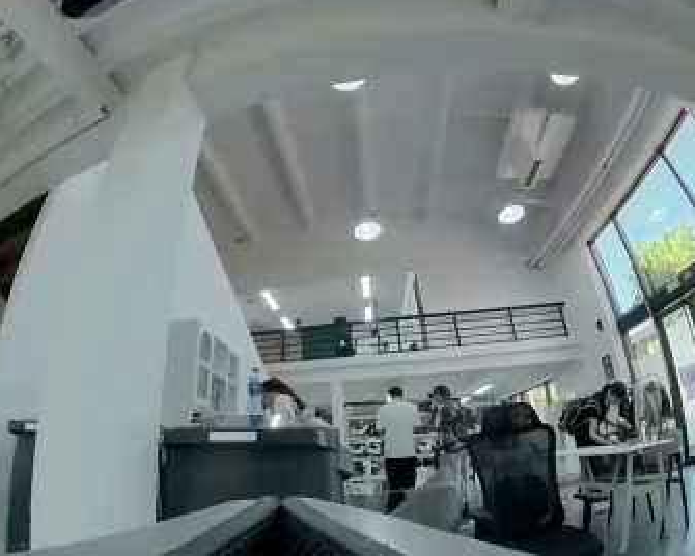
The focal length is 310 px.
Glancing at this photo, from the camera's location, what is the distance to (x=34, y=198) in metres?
1.327

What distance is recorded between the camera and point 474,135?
562.6 cm

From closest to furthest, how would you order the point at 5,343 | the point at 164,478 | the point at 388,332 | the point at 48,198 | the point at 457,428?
1. the point at 164,478
2. the point at 5,343
3. the point at 48,198
4. the point at 457,428
5. the point at 388,332

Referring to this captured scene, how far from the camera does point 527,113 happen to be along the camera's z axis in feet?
16.490

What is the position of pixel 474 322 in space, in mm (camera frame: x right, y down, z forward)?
(2567, 833, 6263)

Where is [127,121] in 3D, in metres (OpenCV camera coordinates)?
(-0.809, -0.653, 1.004)

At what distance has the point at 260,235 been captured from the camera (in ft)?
23.724

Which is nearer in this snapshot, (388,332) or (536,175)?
(536,175)

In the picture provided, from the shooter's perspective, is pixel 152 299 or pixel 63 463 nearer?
pixel 63 463

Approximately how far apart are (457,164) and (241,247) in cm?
496.9

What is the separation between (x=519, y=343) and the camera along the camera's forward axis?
230.42 inches

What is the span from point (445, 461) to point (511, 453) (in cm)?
203.9

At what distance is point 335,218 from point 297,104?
9.186 feet

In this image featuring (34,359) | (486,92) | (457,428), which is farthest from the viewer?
(486,92)

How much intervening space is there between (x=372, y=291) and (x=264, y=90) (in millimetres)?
5962

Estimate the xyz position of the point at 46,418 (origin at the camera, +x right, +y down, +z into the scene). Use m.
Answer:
(-0.689, 0.300, 0.467)

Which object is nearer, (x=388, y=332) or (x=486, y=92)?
(x=486, y=92)

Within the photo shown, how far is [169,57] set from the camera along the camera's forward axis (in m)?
1.243

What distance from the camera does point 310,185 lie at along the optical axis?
6.677 meters

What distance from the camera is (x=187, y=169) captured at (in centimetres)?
108.9

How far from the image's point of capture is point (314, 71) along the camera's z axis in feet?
3.998

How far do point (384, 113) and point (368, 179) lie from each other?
1.437 meters

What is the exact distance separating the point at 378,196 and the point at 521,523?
20.695 feet
